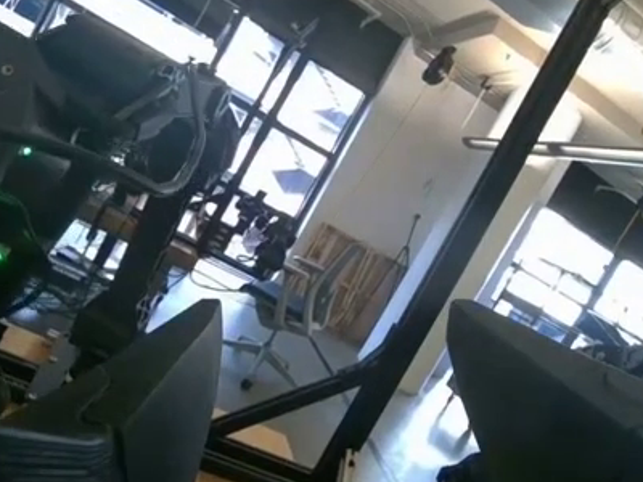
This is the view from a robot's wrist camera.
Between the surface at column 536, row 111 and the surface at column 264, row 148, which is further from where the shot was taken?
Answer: The surface at column 264, row 148.
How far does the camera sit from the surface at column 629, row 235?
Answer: About 16.0 feet.
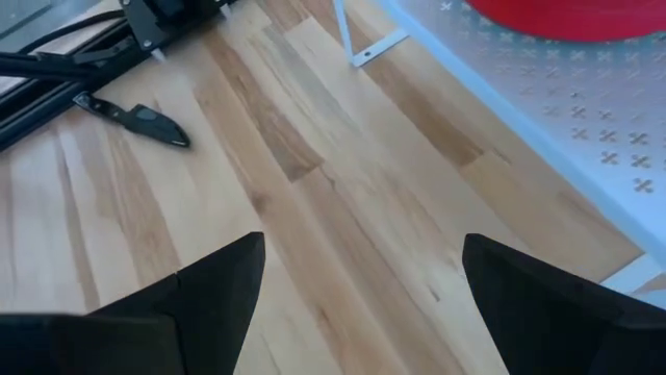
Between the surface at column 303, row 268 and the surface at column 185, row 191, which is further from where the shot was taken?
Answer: The surface at column 185, row 191.
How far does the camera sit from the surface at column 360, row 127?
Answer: About 1.1 feet.
